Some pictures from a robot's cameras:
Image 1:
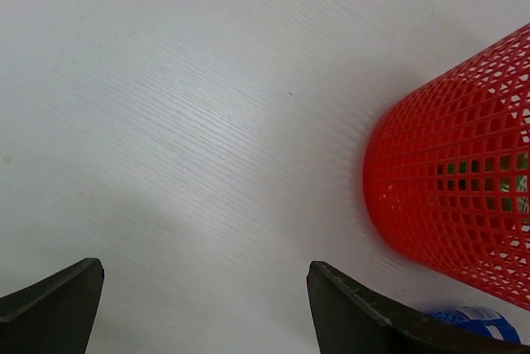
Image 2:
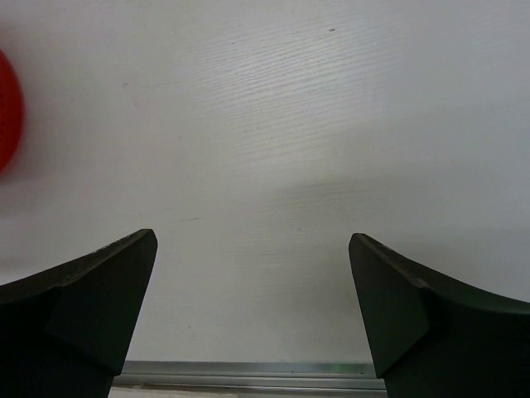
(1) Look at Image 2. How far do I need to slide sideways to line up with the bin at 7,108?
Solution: Left 26.7 cm.
